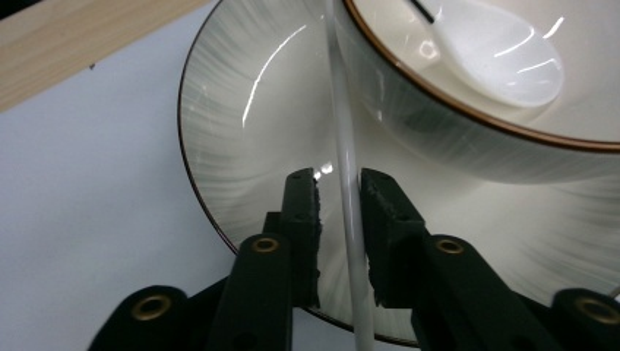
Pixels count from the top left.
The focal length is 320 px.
In this picture, how far from the camera is the white spoon at (505,59)? Measure in m. Answer: 0.128m
Please report the distance between the lens and the saucer at (242,138). Measure in m. Answer: 0.136m
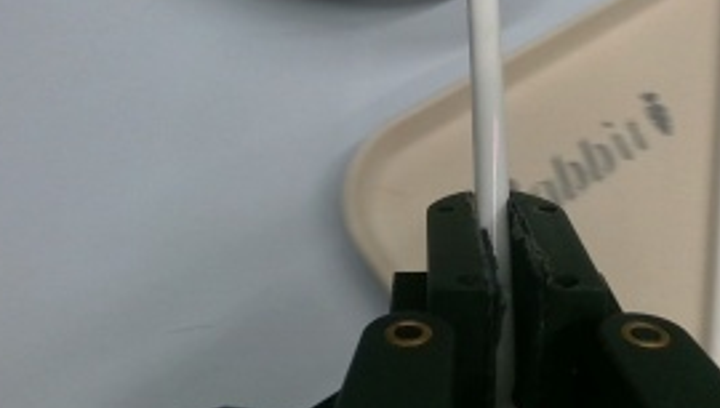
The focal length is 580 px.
In this picture, how far from the camera is the point at (684,252)? Measure in m. Answer: 0.189m
Please report the distance between the lens and the point at (65,292). Measure in m. Answer: 0.203m
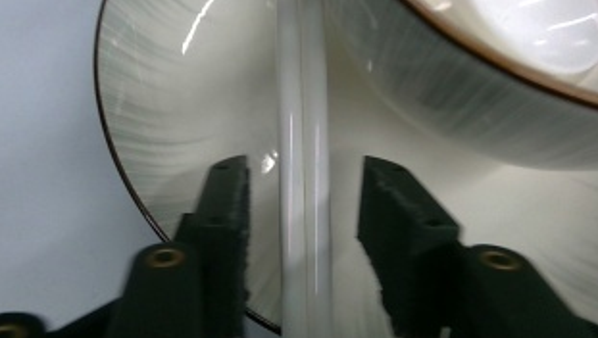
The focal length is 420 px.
In this picture, how far from the camera is the plate at (168,79)? Measure in m. Answer: 0.129m
Please report the distance between the lens and the point at (218,60). Measure in m. Answer: 0.139m
